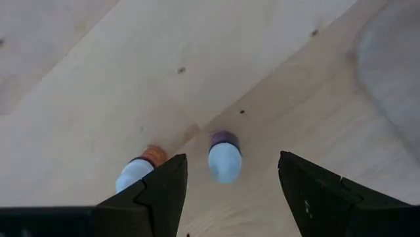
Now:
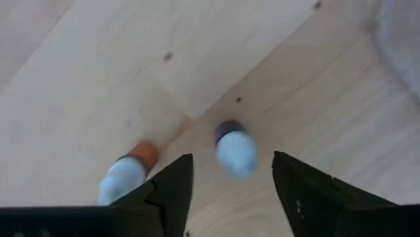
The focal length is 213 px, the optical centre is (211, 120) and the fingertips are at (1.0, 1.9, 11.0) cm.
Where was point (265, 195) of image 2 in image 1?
[263, 201]
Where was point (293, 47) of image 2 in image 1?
[291, 69]
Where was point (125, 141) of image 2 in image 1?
[135, 145]
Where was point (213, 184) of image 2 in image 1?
[216, 189]
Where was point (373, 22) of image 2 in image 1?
[353, 55]
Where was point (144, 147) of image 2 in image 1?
[153, 150]
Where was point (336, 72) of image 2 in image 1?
[326, 94]
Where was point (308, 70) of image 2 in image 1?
[303, 90]
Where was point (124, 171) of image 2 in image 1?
[136, 172]
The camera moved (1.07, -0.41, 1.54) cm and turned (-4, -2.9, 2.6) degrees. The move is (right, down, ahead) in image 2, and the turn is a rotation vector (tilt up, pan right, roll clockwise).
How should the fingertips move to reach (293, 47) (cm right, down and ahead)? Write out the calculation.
Match in image 1: (291, 69)
Lens distortion: small
With the camera's turn undone = (291, 69) rotated by (4, 2.9, -2.6) degrees = (302, 48)
Shift in x = 302 - 293 = 9 px, too small to triangulate
Estimated depth ≈ 11.9 cm
Right of the camera = (x - centre x) × depth / focal length = (293 - 211) × 11.9 / 213 = 4.6 cm
Down from the camera = (y - centre y) × depth / focal length = (47 - 120) × 11.9 / 213 = -4.1 cm
Offset = (right, down, depth) - fingertips = (4.6, -4.1, 11.9) - (1.0, 1.9, 11.0) = (3.6, -6.0, 0.9) cm
Would closing now pinch that exact spot? no
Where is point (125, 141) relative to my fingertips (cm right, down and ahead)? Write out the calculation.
Match in image 1: (135, 145)
Lens distortion: small
With the camera's turn undone = (135, 145) rotated by (4, 2.9, -2.6) degrees = (148, 133)
Shift in x = 148 - 125 = 23 px
Pixels from centre = 148 - 211 = -63 px
Depth = (focal length × move right - pixels from centre × move ahead) / shift = (213 × 1.07 - (-63) × 1.54) / 23 = (227.91 - (-97.02)) / 23 = 324.93 / 23 = 14.1 cm
Right of the camera = (x - centre x) × depth / focal length = (125 - 211) × 14.1 / 213 = -5.7 cm
Down from the camera = (y - centre y) × depth / focal length = (141 - 120) × 14.1 / 213 = 1.4 cm
Offset = (right, down, depth) - fingertips = (-5.7, 1.4, 14.1) - (1.0, 1.9, 11.0) = (-6.7, -0.5, 3.1) cm
Would closing now pinch that exact spot? no
